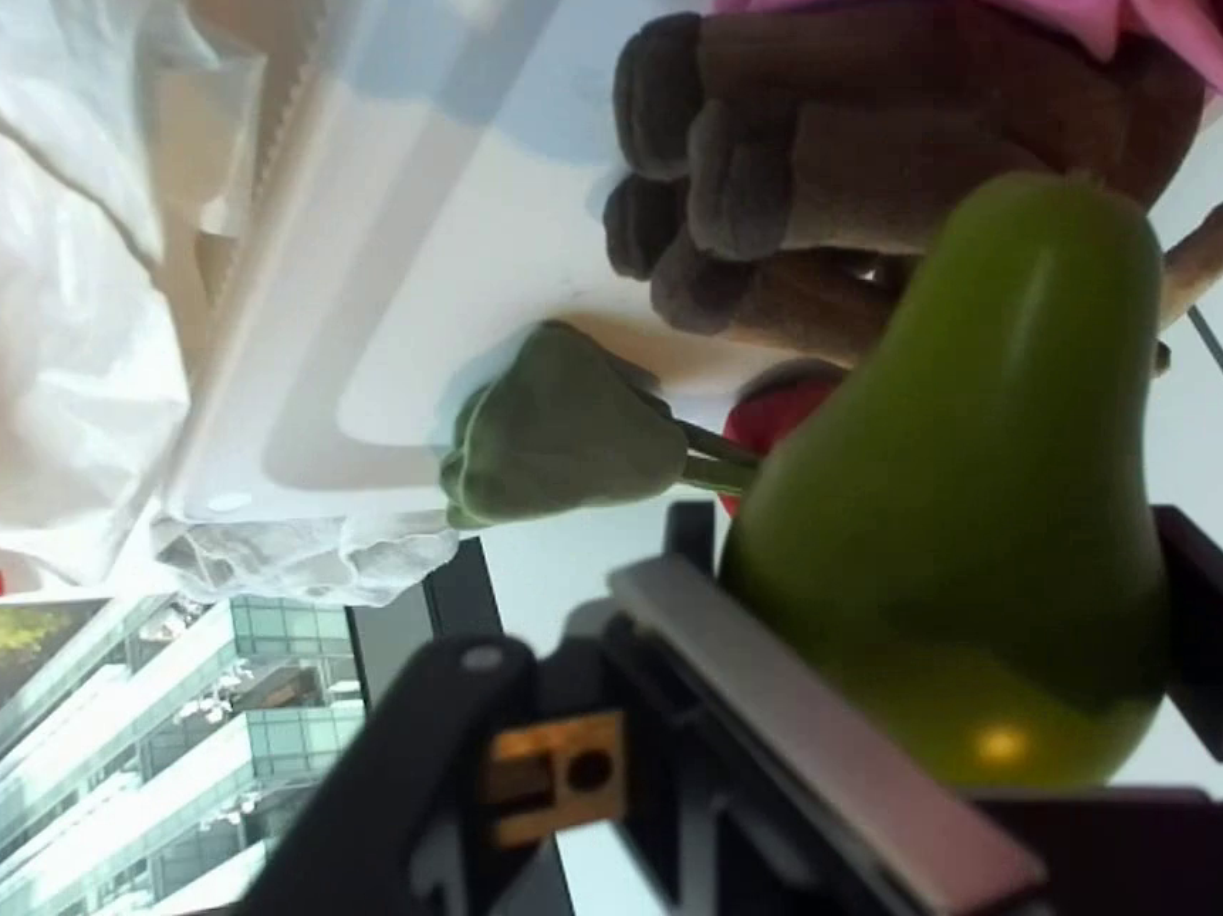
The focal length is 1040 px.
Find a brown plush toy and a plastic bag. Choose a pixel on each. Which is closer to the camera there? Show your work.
Brown plush toy: pixel (814, 122), depth ≈ 19.6 cm
Plastic bag: pixel (12, 409), depth ≈ 25.8 cm
Compare the depths: 19.6 < 25.8
Closer to the camera: brown plush toy
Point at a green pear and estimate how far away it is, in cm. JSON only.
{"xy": [939, 555], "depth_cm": 12.7}
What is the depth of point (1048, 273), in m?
0.13
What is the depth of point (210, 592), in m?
0.71
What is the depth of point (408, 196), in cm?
23.9
